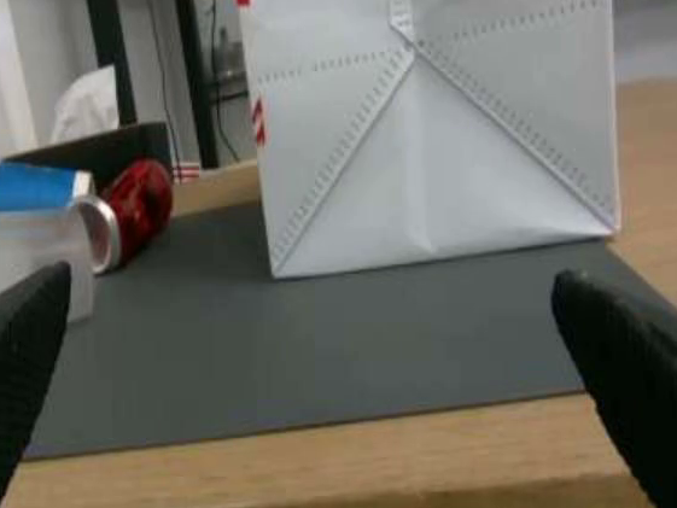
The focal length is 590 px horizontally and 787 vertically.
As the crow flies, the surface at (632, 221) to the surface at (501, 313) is 0.109 m.
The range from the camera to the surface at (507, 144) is 0.318 m.
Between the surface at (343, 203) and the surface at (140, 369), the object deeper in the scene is the surface at (343, 203).
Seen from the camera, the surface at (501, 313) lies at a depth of 0.255 m.
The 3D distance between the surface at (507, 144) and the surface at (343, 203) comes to 0.089 m.
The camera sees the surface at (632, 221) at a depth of 0.320 m.
